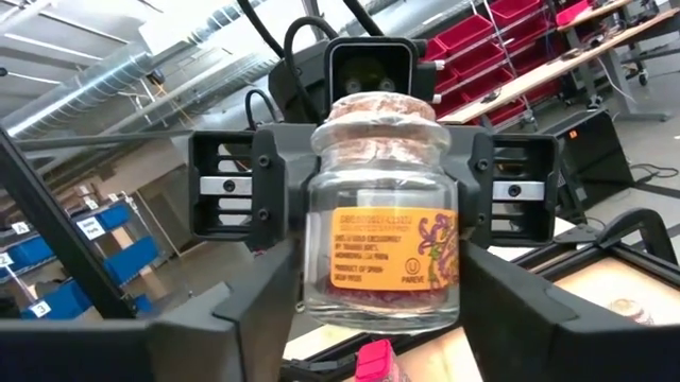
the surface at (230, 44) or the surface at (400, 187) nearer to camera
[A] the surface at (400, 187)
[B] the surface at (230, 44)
A
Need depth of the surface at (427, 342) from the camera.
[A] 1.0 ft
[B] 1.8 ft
B
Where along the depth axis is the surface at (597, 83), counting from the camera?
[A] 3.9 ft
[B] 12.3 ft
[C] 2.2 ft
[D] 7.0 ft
B
